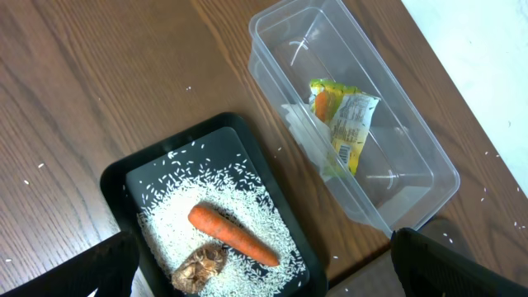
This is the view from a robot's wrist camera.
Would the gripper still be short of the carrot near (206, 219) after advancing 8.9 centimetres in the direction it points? yes
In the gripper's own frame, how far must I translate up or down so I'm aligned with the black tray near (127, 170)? 10.2 centimetres down
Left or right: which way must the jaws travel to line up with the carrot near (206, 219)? left
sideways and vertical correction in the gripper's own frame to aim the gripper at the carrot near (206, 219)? 7.3 centimetres left / 15.3 centimetres down
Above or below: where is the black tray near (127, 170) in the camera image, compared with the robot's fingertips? above
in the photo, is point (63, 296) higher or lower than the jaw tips lower
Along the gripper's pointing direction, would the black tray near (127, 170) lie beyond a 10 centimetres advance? yes
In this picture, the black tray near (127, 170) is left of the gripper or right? left
